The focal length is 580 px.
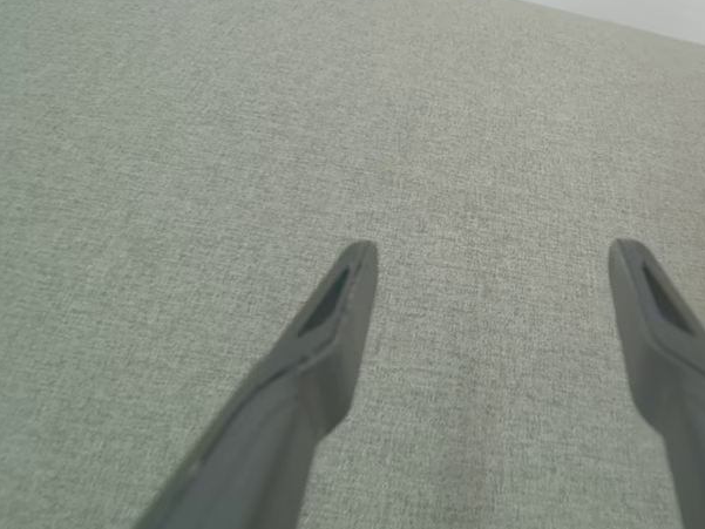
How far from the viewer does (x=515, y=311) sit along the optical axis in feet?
0.666

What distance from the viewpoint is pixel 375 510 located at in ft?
0.554

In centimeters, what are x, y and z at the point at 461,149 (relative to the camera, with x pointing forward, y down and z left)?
(25.7, -5.4, -5.0)

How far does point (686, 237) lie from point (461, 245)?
4.11 inches

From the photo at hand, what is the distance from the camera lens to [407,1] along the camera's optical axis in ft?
1.201

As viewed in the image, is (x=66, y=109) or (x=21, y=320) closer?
(x=21, y=320)

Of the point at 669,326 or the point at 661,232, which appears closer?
the point at 669,326

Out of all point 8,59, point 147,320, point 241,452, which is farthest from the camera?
point 8,59

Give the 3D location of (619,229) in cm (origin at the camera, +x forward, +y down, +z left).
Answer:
(22.9, -1.5, -11.5)

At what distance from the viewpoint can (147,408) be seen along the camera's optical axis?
0.187m

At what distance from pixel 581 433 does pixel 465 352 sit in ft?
0.155

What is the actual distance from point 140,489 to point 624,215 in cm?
20.5

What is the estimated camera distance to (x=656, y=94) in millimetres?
308

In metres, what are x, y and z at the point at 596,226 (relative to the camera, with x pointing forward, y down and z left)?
(0.228, -0.016, -0.104)

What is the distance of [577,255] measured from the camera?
0.219m

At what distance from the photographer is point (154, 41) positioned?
306 millimetres

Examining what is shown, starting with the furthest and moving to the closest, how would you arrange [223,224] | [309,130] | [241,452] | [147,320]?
[309,130]
[223,224]
[147,320]
[241,452]

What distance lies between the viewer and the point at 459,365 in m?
0.192

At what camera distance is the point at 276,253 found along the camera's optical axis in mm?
219

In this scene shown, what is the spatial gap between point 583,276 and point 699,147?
131 millimetres

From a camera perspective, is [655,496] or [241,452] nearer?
[241,452]

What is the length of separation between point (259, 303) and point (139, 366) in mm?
40

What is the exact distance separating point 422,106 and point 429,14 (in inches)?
4.46
